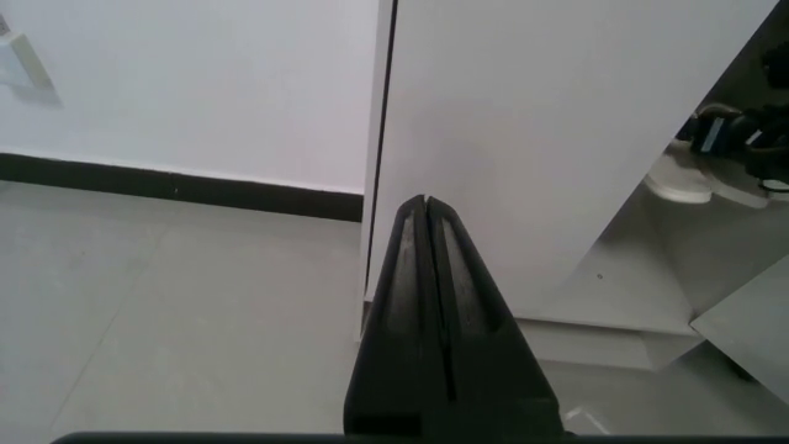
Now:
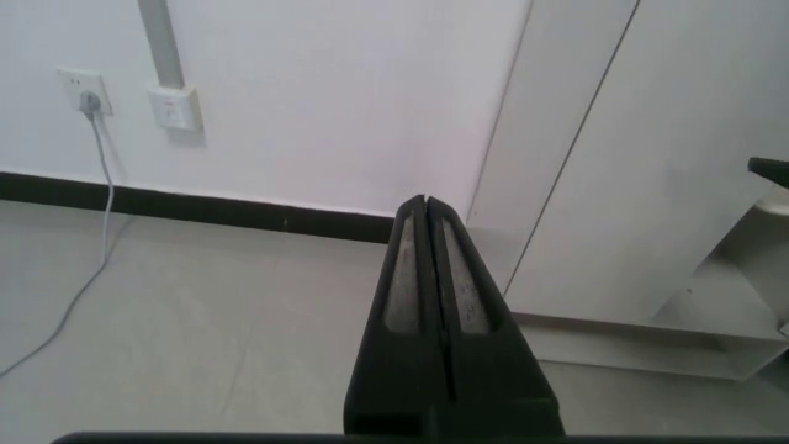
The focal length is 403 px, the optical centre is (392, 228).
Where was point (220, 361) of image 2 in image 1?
[65, 347]
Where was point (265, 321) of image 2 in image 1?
[127, 302]
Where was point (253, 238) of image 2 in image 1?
[136, 209]
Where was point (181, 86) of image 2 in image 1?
[4, 33]
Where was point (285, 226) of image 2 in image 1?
[171, 195]
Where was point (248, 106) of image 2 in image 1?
[90, 58]
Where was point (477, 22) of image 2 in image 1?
out of view
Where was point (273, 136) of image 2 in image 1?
[129, 93]
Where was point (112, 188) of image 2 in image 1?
out of view
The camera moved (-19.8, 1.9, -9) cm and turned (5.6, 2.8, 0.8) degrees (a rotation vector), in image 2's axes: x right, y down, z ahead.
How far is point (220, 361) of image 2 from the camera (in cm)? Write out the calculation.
Match in image 1: (65, 347)
Lens distortion: small
Without the rotation = (65, 347) rotated by (-5.6, -2.8, -0.8) degrees = (20, 403)
Parallax in x = 20 - 220 = -200 px
Pixels from centre = 20 - 392 = -372 px
Depth = (focal length * move right - pixels from centre * move ahead) / parallax = (403 * (-19.8) - (-372) * (-9)) / (-200) = (-7979.4 - 3348) / (-200) = -11327.4 / (-200) = 56.6 cm
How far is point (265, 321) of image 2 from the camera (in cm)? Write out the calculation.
Match in image 1: (127, 302)
Lens distortion: small
Without the rotation = (127, 302) rotated by (-5.6, -2.8, -0.8) degrees = (92, 351)
Parallax in x = 92 - 265 = -173 px
Pixels from centre = 92 - 392 = -300 px
Depth = (focal length * move right - pixels from centre * move ahead) / parallax = (403 * (-19.8) - (-300) * (-9)) / (-173) = (-7979.4 - 2700) / (-173) = -10679.4 / (-173) = 61.7 cm
